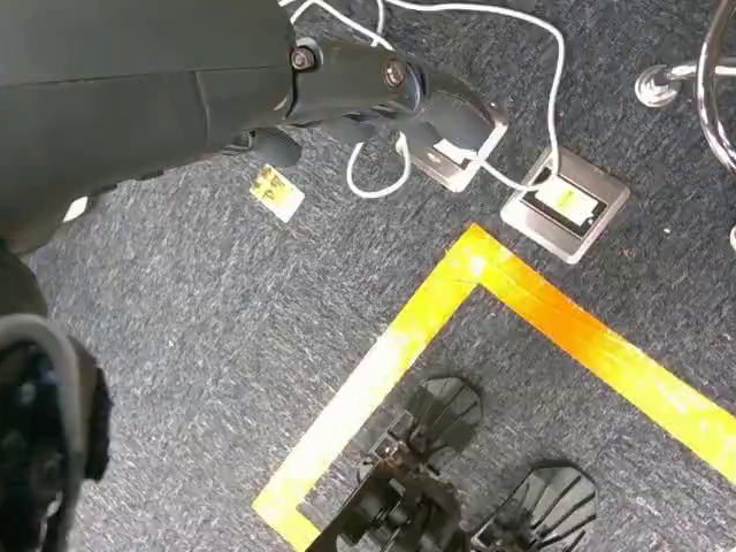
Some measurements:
What's the depth of point (726, 339) in this frame?
Options: 39.7 cm | 61.4 cm | 146.8 cm | 94.9 cm
Answer:
39.7 cm
What's the range from the camera to point (568, 142)?
Options: 29.5 cm | 42.7 cm | 61.8 cm
Answer:
42.7 cm
Do you think point (600, 216) or point (91, 508) is closer to the camera?
Options: point (91, 508) | point (600, 216)
Answer:
point (600, 216)
